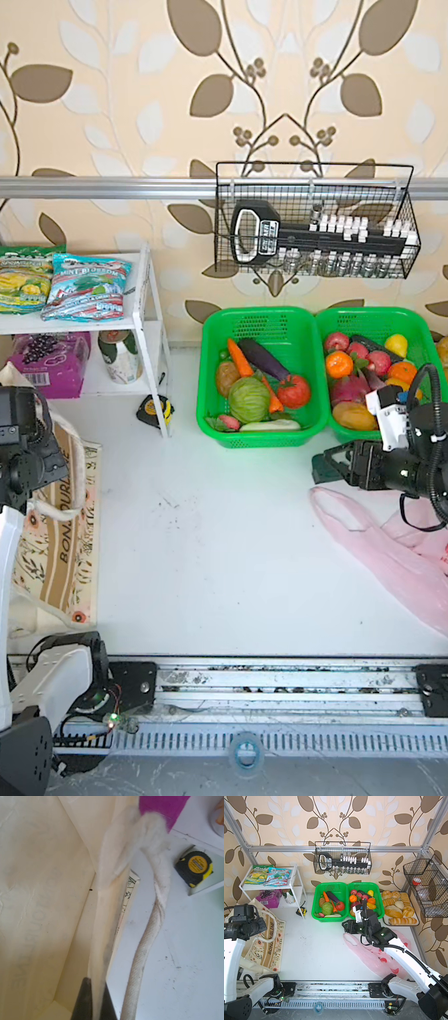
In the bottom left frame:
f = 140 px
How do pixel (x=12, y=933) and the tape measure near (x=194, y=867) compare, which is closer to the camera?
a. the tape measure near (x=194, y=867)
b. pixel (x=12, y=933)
b
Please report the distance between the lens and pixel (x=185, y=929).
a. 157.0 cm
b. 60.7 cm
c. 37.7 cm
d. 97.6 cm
c
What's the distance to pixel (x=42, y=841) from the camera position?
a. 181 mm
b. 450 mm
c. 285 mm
a
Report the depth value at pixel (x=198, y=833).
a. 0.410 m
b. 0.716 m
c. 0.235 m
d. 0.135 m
c
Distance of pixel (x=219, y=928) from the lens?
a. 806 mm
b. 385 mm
b
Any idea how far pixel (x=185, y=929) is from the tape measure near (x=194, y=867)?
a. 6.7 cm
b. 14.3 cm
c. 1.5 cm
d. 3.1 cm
b
